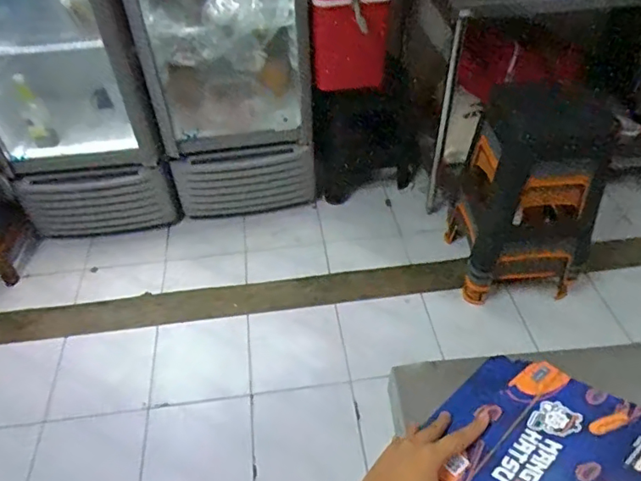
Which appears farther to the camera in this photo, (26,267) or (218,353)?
(26,267)

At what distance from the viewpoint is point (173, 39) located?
1.619 metres

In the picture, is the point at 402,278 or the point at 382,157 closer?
the point at 402,278

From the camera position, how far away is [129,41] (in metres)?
1.499

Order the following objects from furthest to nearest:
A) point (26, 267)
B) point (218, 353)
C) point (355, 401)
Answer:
point (26, 267) > point (218, 353) > point (355, 401)

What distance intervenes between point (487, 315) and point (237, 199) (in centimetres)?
102.3

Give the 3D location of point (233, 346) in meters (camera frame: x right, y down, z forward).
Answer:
(-0.278, 0.341, 1.635)

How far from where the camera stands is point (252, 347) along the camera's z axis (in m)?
1.634

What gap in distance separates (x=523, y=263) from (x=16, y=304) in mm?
1730

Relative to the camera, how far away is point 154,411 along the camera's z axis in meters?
1.497

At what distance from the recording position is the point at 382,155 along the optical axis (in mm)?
2021

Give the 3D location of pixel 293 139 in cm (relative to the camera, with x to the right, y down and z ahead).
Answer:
(-9.9, -37.7, 190.0)

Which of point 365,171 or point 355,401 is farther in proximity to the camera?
point 365,171

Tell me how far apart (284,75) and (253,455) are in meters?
1.197

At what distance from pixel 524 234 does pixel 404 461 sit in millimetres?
1320

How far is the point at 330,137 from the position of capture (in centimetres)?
192.2

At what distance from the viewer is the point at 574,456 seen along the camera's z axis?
1.465ft

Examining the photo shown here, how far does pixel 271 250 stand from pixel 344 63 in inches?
27.84

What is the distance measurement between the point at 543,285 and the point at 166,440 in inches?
49.58

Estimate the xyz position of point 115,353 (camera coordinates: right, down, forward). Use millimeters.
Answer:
(-654, 361, 1630)

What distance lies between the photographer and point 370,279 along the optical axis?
5.810 ft

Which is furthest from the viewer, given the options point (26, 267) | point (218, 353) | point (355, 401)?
point (26, 267)

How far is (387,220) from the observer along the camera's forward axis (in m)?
2.060
